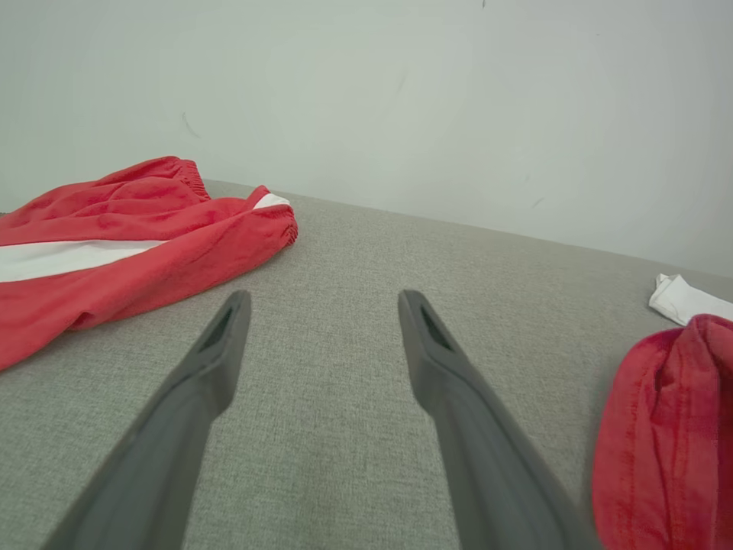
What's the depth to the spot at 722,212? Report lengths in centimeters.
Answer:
About 64.7 centimeters from the camera.
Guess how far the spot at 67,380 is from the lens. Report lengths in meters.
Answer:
Around 0.168 meters.
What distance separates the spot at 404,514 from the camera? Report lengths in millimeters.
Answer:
Around 160 millimeters.
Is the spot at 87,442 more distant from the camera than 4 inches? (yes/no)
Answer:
Yes.
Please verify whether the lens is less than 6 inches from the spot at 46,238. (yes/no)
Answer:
No.
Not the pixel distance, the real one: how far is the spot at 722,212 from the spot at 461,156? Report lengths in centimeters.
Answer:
They're about 44.1 centimeters apart.
